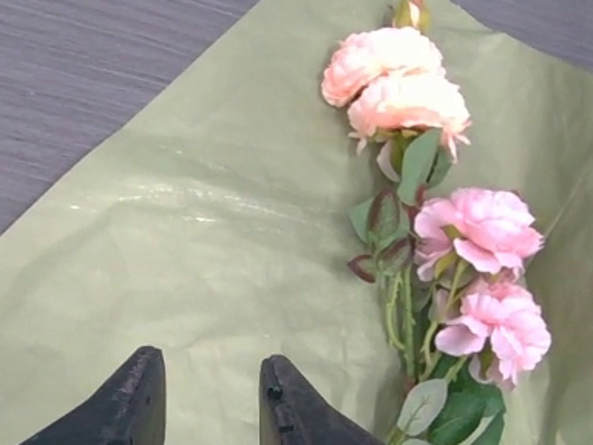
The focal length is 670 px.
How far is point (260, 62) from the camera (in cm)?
45.6
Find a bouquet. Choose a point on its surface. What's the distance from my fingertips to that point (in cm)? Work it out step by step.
Where the fingertips would meet: pixel (207, 368), depth ≈ 14.9 cm
Bouquet: pixel (453, 241), depth ≈ 39.1 cm
Forward = object depth - fingertip depth = 39.1 - 14.9 = 24.2 cm
Right of the fingertips ≈ 14.0 cm
Down from the fingertips ≈ -4.5 cm
Total distance = sqrt(forward^2 + right^2 + down^2) = sqrt(24.2^2 + 14.0^2 + (-4.5)^2) = 28.3 cm
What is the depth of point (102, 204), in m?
0.41
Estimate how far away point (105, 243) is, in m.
0.41
